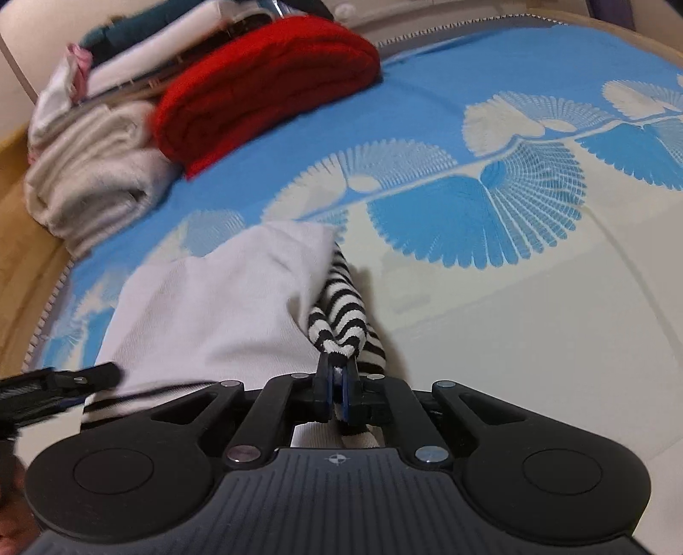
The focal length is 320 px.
more remote of the spot at <424, 331> and the spot at <238, 111>: the spot at <238, 111>
the spot at <360, 207> range from camera: 38.0 centimeters
the spot at <562, 197> depth value: 26.2 centimeters
